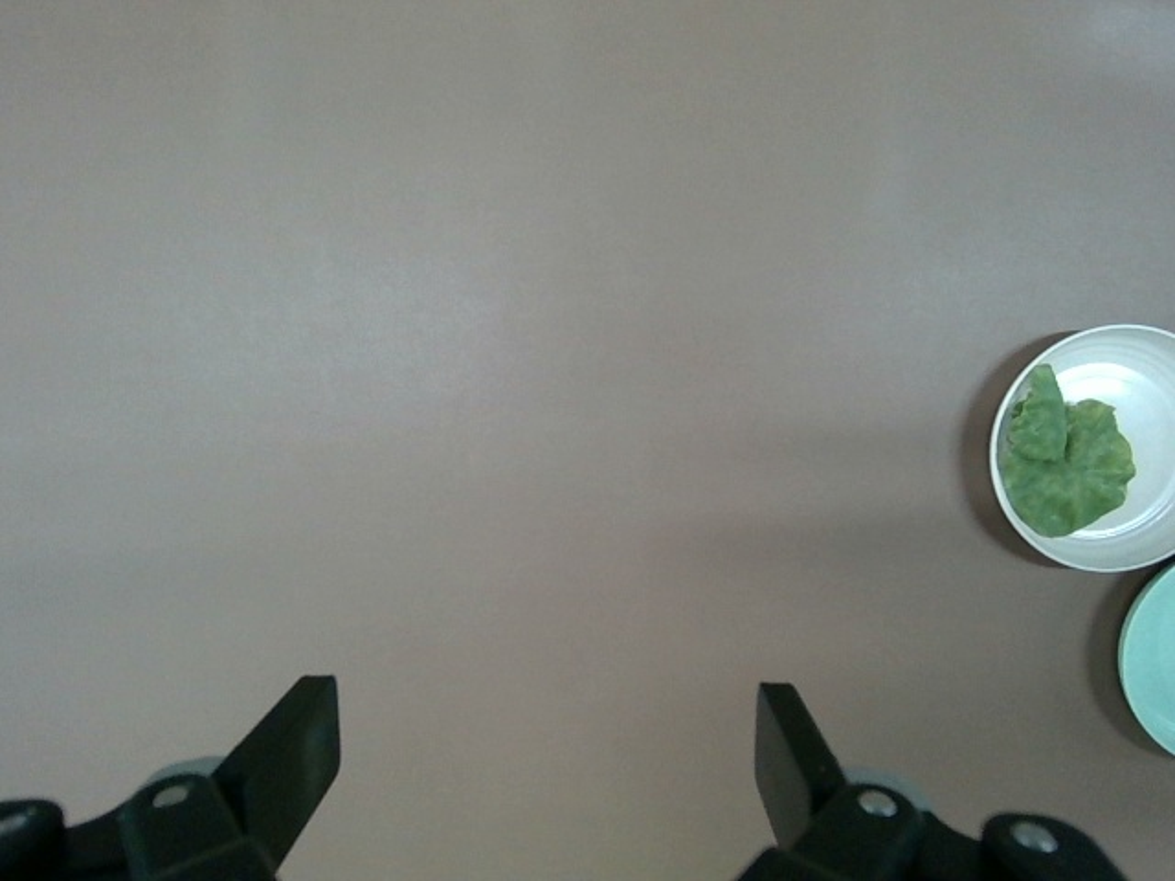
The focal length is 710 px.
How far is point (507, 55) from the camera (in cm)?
56.4
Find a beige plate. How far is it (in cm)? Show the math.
Position in the image: (1139, 368)
Edge pixels: (1081, 333), (1081, 569)
Size in the image = 569 − 333 = 236 px
Real size ≈ 19.0 cm
Distance from the camera = focal length × real size / size in the image = 710 × 19.0 / 236 = 57.2 cm
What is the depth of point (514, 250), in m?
0.577
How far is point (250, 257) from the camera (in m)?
0.582
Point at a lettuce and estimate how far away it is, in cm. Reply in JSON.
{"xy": [1065, 457], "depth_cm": 56.9}
